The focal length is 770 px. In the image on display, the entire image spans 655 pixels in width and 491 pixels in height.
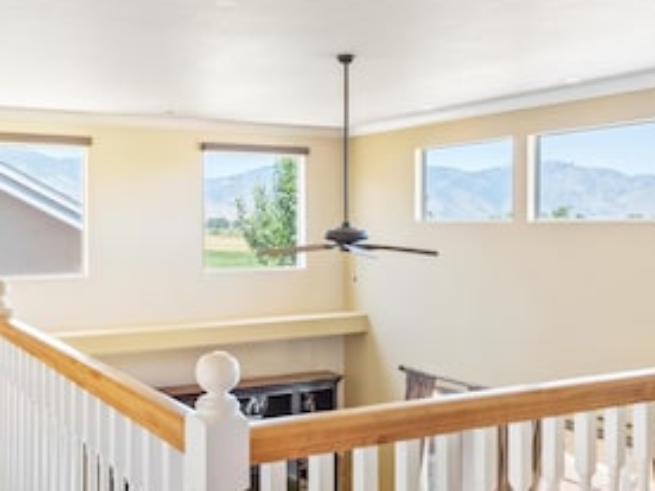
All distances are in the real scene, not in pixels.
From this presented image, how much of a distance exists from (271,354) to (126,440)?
6.86 meters

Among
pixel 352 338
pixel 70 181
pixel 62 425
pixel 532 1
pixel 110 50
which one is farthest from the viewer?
pixel 352 338

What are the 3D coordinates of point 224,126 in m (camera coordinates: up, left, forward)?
(1.23, 1.10, 7.97)

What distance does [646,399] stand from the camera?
1.81 m

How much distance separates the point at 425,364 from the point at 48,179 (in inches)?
161

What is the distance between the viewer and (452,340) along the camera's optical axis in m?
7.59

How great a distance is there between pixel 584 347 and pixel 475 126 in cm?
219

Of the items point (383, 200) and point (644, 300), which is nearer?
point (644, 300)

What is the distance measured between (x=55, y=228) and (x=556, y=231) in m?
4.50

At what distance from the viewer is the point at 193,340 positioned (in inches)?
295

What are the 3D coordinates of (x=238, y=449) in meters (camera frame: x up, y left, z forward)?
(-0.33, 0.15, 1.24)

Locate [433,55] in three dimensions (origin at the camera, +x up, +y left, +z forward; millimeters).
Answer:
(1200, -641, 5032)

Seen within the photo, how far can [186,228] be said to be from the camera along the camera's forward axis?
25.7 feet

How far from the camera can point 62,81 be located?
18.1 feet

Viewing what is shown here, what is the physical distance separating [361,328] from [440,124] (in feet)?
7.70

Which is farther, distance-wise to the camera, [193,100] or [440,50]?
[193,100]

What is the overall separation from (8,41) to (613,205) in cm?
459

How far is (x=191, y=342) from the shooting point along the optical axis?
7471 mm

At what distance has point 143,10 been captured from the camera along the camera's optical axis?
12.4ft

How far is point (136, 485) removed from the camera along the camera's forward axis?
4.75 ft

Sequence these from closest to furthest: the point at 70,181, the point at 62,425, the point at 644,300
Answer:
the point at 62,425, the point at 644,300, the point at 70,181

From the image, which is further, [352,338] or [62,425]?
[352,338]

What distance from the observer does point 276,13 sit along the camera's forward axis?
3.93m
